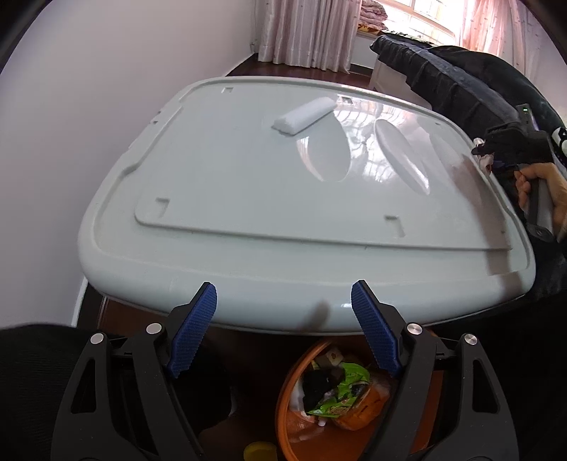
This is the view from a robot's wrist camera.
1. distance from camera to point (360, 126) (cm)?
approximately 29.8 cm
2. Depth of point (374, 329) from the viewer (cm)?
approximately 8.1 cm
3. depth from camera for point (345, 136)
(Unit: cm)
approximately 27.5 cm
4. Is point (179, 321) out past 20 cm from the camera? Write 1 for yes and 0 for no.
0
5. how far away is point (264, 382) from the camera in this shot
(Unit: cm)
approximately 38.3 cm
